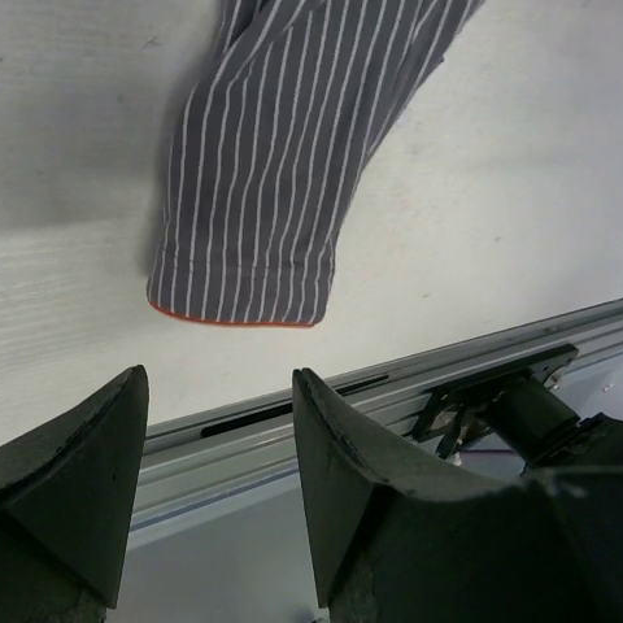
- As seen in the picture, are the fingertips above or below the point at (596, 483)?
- Above
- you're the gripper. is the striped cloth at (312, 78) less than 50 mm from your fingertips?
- No
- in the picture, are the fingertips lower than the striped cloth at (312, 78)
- Yes
